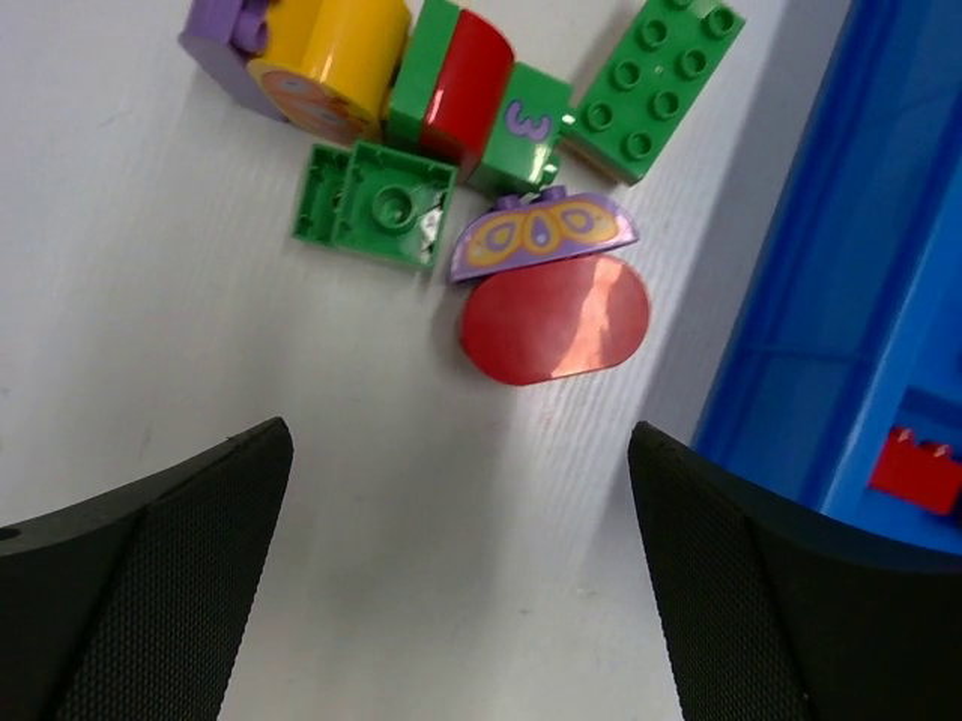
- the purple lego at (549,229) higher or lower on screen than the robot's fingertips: Higher
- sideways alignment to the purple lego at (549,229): 1 in right
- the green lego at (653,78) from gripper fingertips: 5 in
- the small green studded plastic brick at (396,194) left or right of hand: Left
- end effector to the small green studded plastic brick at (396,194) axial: 3 in
